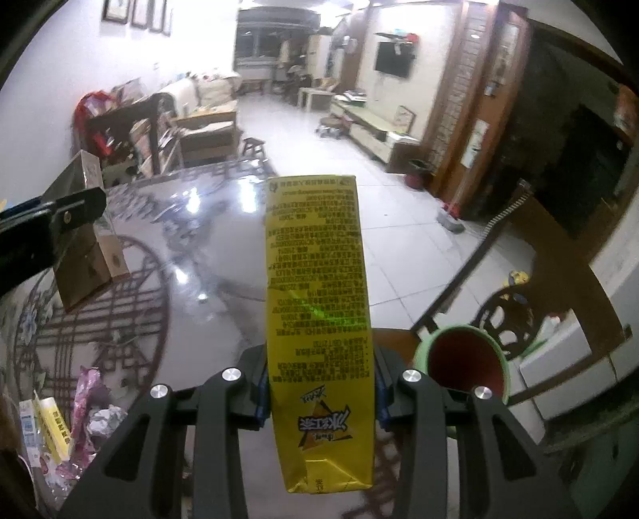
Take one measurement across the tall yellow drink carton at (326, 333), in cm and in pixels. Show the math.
Actual size ≈ 3.8 cm
Edges: (266, 336), (371, 332)
Size in pixels = √((371 − 266)² + (336 − 332)²) = 105 px
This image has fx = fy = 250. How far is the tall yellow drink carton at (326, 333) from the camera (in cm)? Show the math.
Distance = focal length × actual size / size in pixels = 250 × 3.8 / 105 = 9.0 cm
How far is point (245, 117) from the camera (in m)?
3.282
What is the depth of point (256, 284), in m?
0.341
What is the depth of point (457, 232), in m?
1.906
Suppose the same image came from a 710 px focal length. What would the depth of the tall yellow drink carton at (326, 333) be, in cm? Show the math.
Distance = focal length × actual size / size in pixels = 710 × 3.8 / 105 = 25.7 cm
